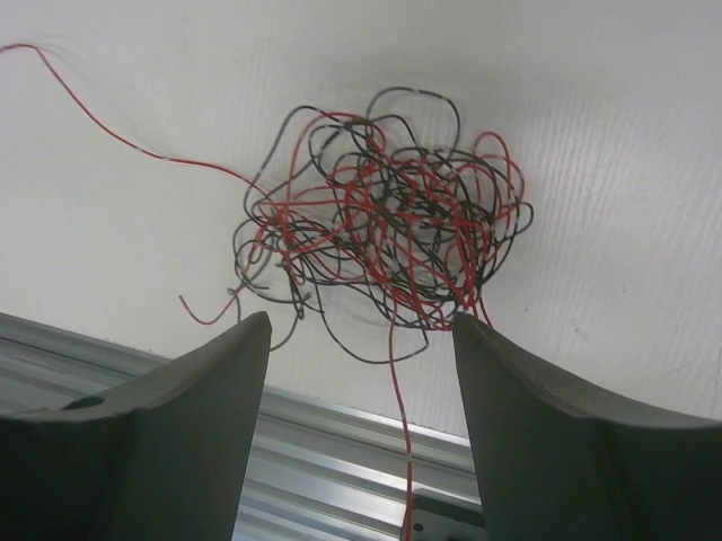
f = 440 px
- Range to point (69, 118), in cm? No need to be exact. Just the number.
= 28
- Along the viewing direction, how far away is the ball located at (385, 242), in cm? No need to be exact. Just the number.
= 25
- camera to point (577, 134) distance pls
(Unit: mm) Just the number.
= 213
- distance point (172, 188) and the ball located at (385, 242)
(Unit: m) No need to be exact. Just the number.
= 0.14
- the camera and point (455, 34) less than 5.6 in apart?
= No
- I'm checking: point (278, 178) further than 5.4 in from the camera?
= Yes
